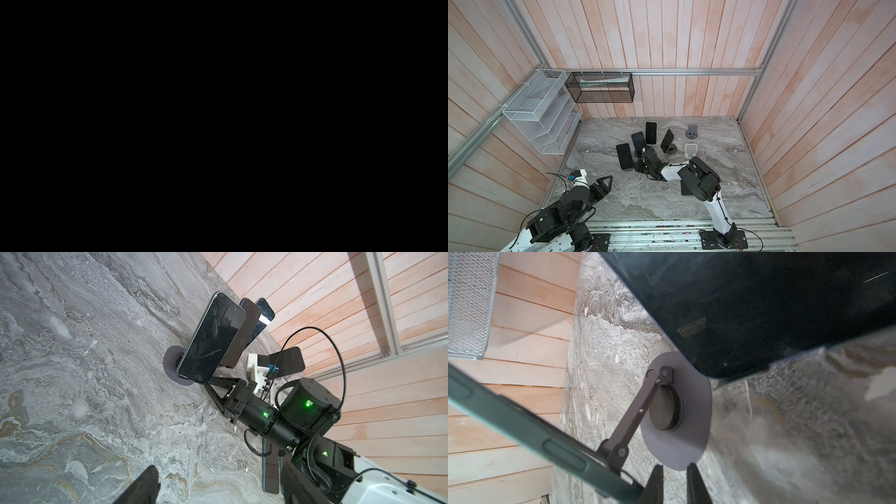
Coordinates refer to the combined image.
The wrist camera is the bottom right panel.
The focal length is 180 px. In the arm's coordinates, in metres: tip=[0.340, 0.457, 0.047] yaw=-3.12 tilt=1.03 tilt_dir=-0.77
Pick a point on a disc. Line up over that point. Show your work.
Disc: at (680, 407)
Where the gripper would land: (709, 462)
Offset right in the picture ~ -0.023 m
Offset up in the picture ~ 0.032 m
Picture right, in the arm's axes = (cos(yaw), sin(yaw)) = (cos(-3.12), sin(-3.12)) = (-1.000, -0.022)
Picture up, in the arm's axes = (-sin(yaw), cos(yaw)) = (0.022, -1.000)
Move = offset right * picture right + offset up * picture up = -0.023 * (-1.000, -0.022) + 0.032 * (0.022, -1.000) = (0.024, -0.031) m
New position = tip + move = (0.340, 0.457) + (0.024, -0.031) = (0.364, 0.426) m
Length of the move = sqrt(0.024**2 + (-0.031)**2) = 0.039 m
Already lined up (within 0.02 m)? 0.039 >= 0.02, so no
